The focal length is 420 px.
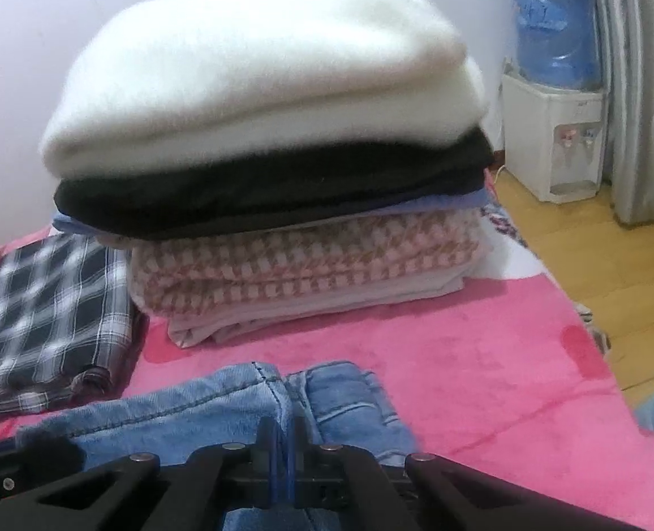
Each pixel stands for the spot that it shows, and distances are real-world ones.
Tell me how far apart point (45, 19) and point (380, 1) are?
3.850 feet

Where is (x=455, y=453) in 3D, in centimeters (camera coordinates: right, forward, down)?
(6.6, 19.0, 9.1)

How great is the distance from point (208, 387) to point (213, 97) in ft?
0.41

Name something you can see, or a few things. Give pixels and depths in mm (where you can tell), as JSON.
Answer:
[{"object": "folded plaid shirt", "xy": [48, 323], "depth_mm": 308}, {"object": "water dispenser", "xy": [552, 136]}, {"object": "jeans", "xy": [196, 419], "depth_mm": 151}]

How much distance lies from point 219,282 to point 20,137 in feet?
3.95

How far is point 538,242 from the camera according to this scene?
1.03m

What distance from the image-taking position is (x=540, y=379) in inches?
8.30

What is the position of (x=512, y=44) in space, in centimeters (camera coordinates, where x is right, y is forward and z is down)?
(57.0, 107.3, -68.1)

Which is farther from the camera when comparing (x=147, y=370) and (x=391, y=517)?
(x=147, y=370)

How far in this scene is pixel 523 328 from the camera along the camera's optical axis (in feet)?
0.79

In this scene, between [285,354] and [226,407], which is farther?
[285,354]

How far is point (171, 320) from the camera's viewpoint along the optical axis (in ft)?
0.92

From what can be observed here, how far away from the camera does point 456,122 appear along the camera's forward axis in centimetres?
19.1

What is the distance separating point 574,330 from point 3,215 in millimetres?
1540

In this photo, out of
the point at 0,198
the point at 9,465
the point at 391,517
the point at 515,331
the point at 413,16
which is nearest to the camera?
the point at 391,517

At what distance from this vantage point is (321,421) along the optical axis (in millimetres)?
182

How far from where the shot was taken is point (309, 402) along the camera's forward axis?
19.1 centimetres

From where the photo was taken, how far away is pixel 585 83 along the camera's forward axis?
939mm
